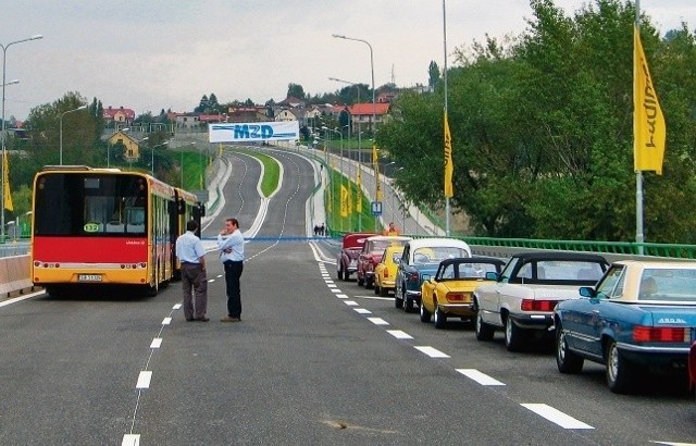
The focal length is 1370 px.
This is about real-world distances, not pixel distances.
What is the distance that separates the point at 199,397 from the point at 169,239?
23.9 m

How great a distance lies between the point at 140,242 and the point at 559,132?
136 feet

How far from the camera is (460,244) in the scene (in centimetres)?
2819

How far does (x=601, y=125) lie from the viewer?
6481 cm

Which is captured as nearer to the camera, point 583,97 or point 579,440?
point 579,440

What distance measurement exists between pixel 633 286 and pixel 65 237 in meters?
18.8

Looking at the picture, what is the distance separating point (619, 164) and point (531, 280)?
44361 mm

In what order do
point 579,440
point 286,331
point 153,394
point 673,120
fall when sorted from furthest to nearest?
point 673,120 > point 286,331 > point 153,394 > point 579,440

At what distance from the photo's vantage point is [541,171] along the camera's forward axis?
77.2m

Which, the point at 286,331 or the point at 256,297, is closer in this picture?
the point at 286,331

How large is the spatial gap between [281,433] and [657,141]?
20777 mm

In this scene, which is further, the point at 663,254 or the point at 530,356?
the point at 663,254

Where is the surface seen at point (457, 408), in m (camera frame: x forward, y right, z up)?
(12.21, 0.98, -1.66)

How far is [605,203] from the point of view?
61.2 metres

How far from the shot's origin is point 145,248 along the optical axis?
3039 centimetres

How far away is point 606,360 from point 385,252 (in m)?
20.6

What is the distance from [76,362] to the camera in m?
16.3

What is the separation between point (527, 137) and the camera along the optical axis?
74.6 metres

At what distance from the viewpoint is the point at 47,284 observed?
99.5ft

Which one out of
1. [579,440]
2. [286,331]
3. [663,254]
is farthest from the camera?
[663,254]

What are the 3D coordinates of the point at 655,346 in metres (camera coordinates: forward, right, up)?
(12.73, 2.86, -1.15)

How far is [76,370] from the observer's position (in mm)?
15414

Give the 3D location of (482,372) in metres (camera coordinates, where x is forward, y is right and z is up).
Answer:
(15.55, 1.53, -1.70)
